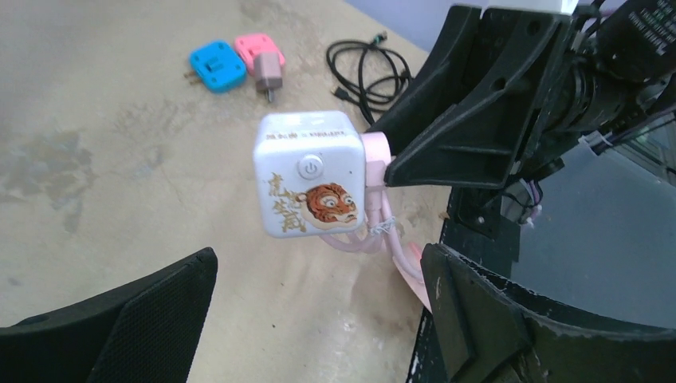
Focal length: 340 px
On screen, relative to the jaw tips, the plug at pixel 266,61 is higher.
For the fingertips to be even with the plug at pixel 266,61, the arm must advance 33.4 cm.
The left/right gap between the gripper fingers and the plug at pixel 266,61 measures 8.9 cm to the left.
